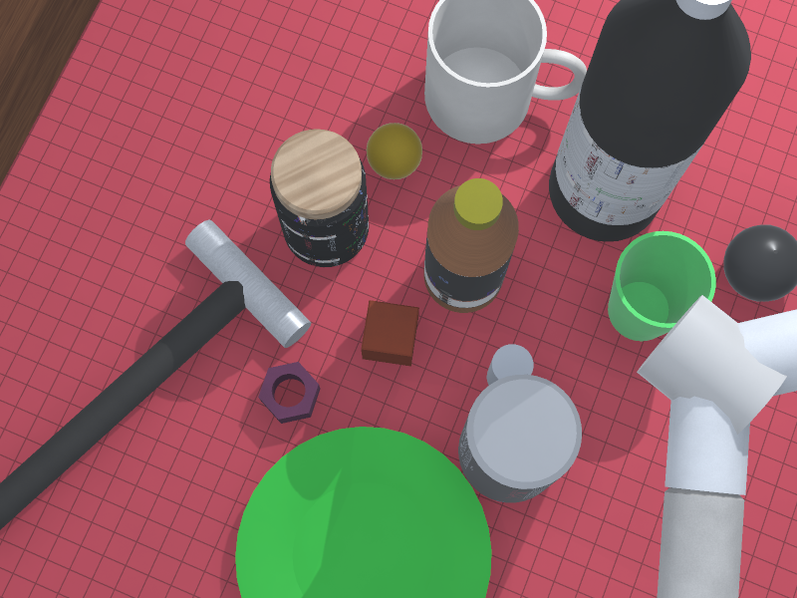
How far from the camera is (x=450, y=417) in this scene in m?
0.856

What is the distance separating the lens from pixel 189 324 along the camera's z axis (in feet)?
2.780

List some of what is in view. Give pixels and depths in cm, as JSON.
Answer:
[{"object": "ball", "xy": [394, 150], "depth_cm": 86.5}, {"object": "cylinder", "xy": [509, 363], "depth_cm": 81.9}]

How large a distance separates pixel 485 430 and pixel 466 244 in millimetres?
119

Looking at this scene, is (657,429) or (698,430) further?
(657,429)

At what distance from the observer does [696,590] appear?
0.638 m

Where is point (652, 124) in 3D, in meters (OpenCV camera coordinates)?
(0.148, -0.102, 0.679)

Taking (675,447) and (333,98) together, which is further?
(333,98)

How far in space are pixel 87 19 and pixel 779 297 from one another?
30.39 inches

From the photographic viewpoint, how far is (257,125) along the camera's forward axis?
91.5 centimetres

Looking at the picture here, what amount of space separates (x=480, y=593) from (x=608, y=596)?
0.093 meters

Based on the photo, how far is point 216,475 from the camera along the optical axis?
33.26 inches

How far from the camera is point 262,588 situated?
31.99 inches

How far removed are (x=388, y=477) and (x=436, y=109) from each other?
0.280 meters

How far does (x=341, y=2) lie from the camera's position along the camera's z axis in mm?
942

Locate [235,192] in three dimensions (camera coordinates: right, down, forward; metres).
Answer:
(-0.126, -0.082, 0.900)

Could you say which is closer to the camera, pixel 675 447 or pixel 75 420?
pixel 675 447

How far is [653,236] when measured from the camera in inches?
31.57
